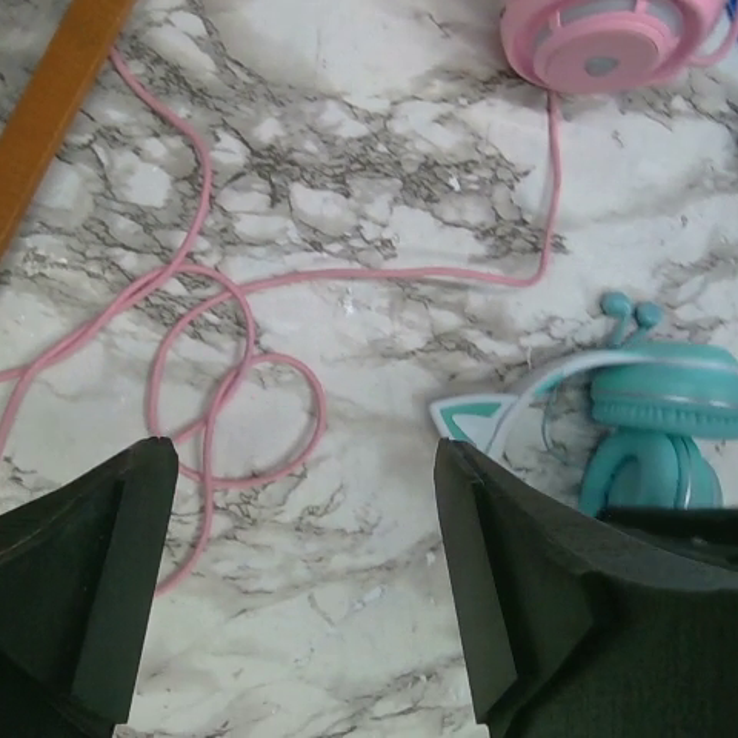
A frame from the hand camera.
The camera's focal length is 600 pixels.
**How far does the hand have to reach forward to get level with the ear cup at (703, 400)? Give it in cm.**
12.6 cm.

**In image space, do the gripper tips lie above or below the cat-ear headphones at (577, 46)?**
Below.

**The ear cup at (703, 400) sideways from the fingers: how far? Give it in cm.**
Right: 21.9 cm.

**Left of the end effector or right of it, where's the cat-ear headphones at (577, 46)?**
Right.

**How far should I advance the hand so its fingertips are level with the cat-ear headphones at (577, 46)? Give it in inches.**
9.3 in.

